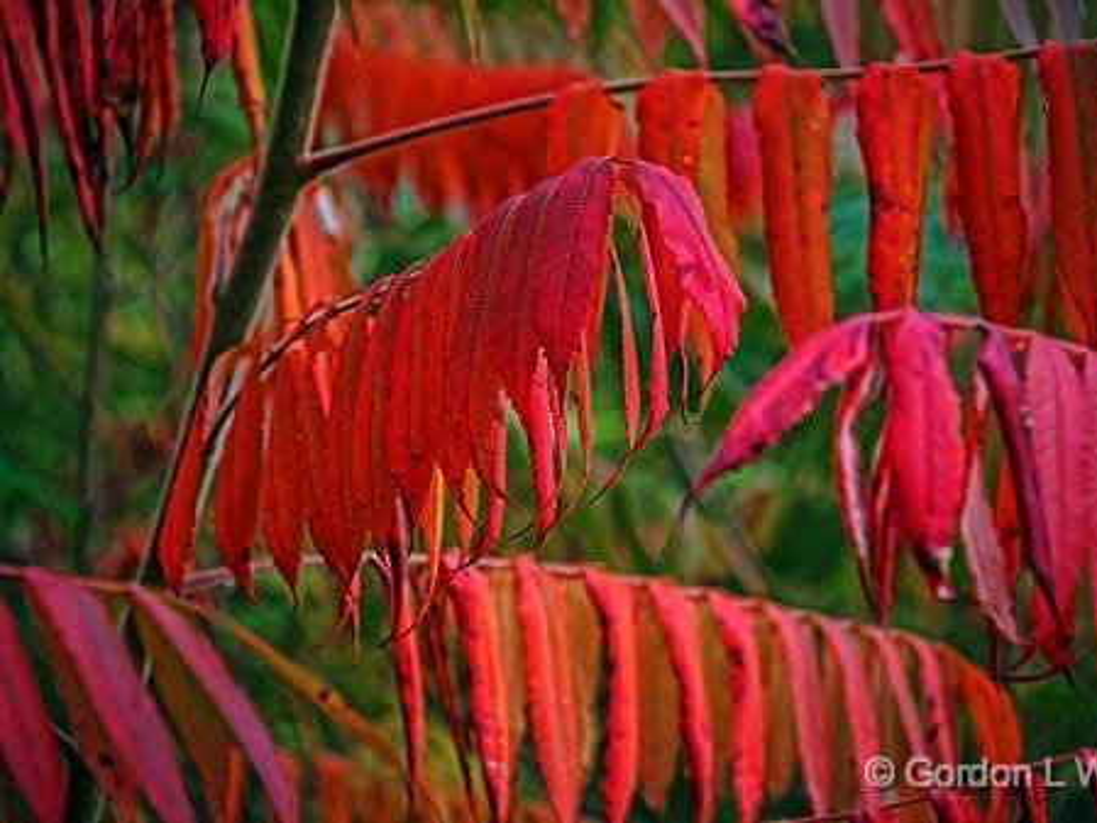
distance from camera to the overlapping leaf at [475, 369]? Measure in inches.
28.1
